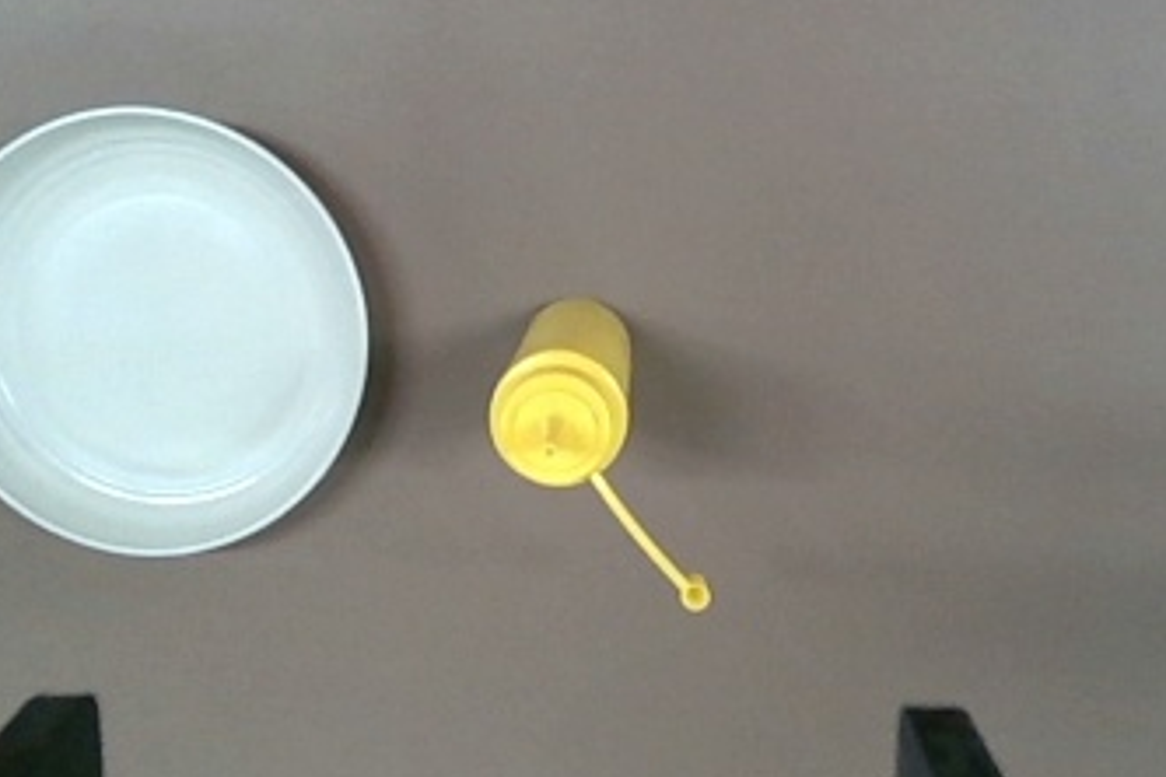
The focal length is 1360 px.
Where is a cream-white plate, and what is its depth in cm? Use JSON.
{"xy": [145, 299], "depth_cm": 60.3}
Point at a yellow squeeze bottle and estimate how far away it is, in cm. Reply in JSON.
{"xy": [565, 393], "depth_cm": 44.9}
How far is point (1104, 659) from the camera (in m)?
0.610
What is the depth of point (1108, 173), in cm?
58.6
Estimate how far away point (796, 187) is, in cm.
59.1
